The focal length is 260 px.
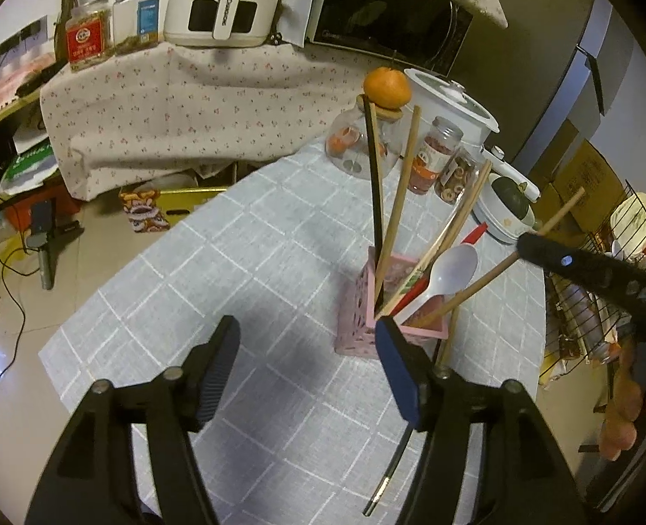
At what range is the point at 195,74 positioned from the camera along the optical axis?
37.8 cm

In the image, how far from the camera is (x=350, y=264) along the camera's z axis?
13.36 inches

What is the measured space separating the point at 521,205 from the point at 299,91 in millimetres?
549

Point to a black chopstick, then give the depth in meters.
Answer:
[393, 465], 0.214 meters

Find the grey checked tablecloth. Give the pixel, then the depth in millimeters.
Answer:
(249, 259), 303 millimeters

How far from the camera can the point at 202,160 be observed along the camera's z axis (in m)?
0.523

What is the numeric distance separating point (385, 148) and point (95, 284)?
0.699m

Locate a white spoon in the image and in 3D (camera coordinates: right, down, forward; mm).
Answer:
[449,272], at (112, 9, 214)

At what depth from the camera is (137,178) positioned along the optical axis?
460mm

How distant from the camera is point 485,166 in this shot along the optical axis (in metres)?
0.199

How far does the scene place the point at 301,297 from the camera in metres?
0.296

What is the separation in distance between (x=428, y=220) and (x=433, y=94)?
0.238m

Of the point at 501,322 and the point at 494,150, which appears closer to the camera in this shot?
the point at 501,322

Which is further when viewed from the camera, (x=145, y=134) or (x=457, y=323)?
(x=145, y=134)

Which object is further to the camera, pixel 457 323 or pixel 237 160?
pixel 237 160

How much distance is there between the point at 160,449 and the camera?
4.2 cm

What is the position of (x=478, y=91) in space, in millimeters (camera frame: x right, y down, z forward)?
(544, -570, 640)

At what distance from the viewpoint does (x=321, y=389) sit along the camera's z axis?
0.246 metres

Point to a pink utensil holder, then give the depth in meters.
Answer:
(354, 323), 0.228 meters

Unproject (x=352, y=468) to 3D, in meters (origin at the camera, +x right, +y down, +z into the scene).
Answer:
(0.034, 0.208, 0.206)

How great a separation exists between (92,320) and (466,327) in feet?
1.585

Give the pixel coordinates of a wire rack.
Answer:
(582, 319)
